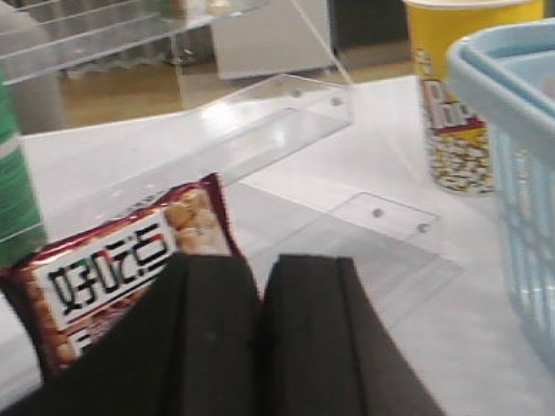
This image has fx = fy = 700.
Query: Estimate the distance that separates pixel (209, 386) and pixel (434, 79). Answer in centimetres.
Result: 55.4 cm
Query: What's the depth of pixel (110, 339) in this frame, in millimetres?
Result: 88 mm
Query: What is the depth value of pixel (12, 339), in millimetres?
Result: 525 mm
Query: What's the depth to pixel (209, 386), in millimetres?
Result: 83 mm
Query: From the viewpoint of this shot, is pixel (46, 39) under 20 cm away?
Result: nope
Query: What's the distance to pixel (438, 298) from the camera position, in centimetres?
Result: 51.2 cm
